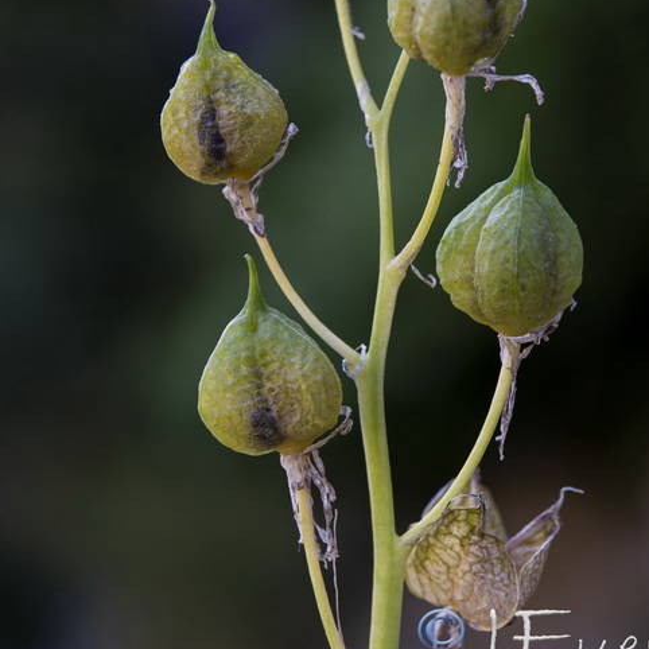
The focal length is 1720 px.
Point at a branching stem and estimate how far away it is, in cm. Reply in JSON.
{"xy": [477, 447], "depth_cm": 11.3}
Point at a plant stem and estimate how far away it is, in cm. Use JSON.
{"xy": [443, 167], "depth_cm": 11.4}
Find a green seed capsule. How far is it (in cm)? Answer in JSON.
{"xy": [513, 255], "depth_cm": 10.9}
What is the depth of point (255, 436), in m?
0.112
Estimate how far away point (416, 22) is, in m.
0.107
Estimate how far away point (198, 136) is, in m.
0.113
